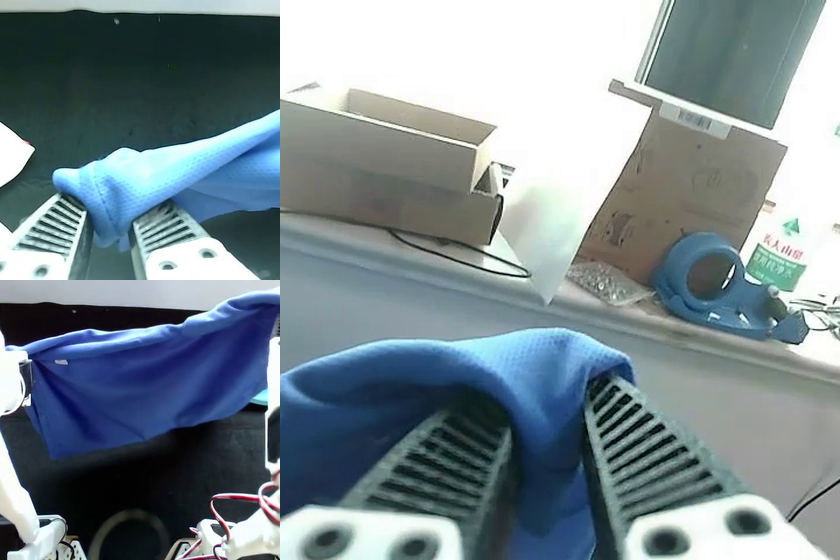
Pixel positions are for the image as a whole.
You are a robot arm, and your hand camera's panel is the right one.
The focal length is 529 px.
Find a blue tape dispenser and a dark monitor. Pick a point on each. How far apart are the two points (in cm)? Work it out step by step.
Blue tape dispenser: at (724, 286), depth ≈ 62.5 cm
Dark monitor: at (736, 53), depth ≈ 74.3 cm
Gap across the image ≈ 32.6 cm
Depth gap = 74.3 - 62.5 = 11.8 cm
Distance = sqrt(gap across the image^2 + depth gap^2) = sqrt(32.6^2 + 11.8^2) = 34.7 cm
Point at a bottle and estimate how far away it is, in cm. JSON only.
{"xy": [785, 260], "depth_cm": 63.6}
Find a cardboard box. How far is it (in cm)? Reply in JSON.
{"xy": [387, 153], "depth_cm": 42.8}
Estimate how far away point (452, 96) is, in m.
0.820
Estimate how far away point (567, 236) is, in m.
0.496
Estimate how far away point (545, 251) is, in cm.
50.7
